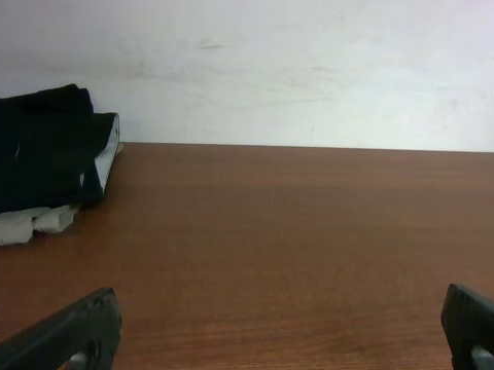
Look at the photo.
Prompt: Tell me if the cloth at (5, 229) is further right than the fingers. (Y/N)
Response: N.

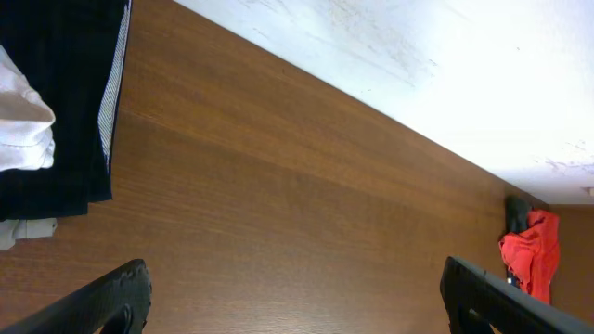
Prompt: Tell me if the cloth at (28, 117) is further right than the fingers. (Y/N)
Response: N.

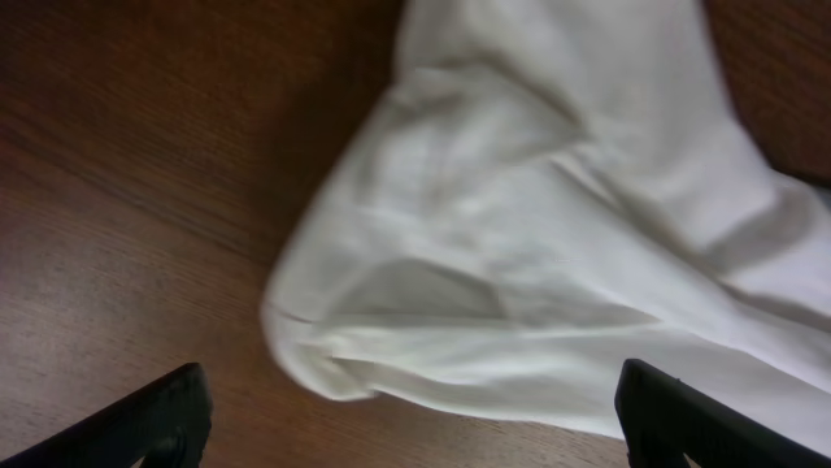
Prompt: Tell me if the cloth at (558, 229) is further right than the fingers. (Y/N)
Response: Y.

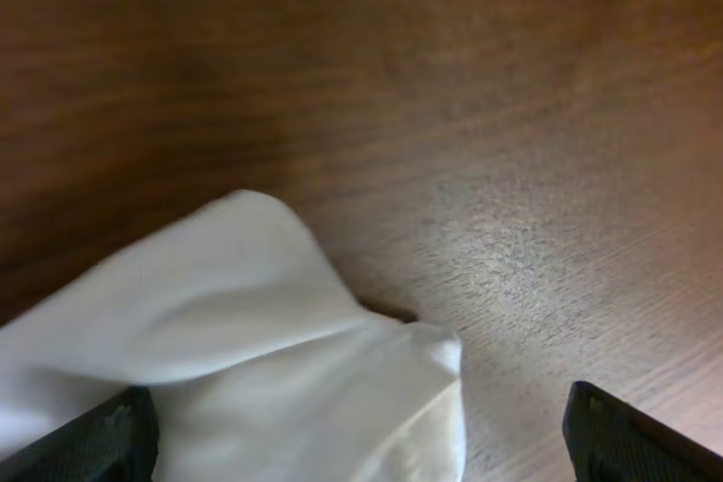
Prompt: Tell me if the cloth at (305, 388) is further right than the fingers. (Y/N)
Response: N.

